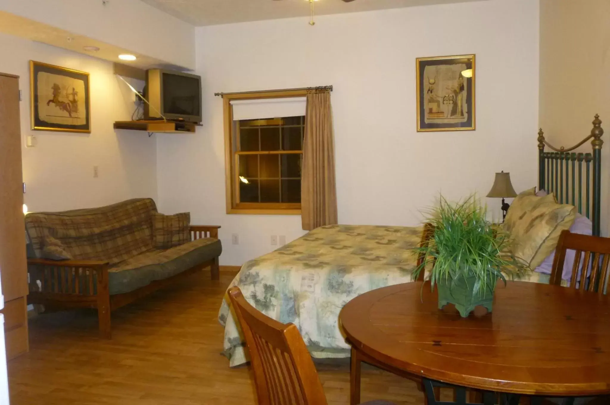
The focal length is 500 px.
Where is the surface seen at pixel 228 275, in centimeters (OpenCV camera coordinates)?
(-87, 82, 570)

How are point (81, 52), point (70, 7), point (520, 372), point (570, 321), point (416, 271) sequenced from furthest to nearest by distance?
point (81, 52) > point (70, 7) > point (416, 271) > point (570, 321) > point (520, 372)

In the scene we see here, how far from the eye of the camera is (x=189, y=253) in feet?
15.5

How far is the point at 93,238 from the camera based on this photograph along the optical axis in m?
4.43

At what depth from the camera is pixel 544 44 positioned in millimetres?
4629

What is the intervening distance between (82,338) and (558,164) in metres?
3.90

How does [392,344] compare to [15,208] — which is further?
[15,208]

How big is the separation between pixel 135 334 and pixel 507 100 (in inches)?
158

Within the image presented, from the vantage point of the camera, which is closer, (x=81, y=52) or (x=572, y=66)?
(x=572, y=66)

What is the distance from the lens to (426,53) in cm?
512

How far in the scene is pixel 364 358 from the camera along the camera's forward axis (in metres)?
2.28

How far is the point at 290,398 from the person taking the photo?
122 centimetres

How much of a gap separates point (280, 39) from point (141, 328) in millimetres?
3351

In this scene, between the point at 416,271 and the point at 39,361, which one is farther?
the point at 39,361

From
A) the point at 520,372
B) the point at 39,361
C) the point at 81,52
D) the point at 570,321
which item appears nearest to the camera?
the point at 520,372

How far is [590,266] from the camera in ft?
8.69

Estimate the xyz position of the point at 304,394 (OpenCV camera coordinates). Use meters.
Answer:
(0.00, 0.42, 1.10)

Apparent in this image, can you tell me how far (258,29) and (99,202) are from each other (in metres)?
2.51

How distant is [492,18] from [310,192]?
8.24 ft

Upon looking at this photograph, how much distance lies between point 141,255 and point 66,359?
64.8 inches

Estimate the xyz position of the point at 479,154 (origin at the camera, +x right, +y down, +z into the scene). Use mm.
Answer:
(1764, -485, 5078)

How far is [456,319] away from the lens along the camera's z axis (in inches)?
65.9

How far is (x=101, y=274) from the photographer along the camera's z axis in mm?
3605
